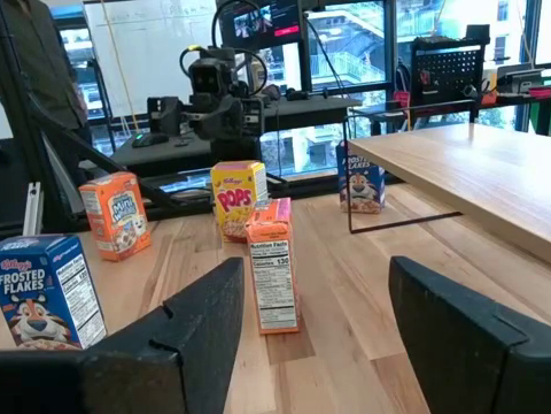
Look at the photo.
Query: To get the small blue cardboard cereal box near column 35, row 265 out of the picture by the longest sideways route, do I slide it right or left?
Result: Right.
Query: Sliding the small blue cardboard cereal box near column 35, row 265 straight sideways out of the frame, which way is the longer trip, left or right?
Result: Right.
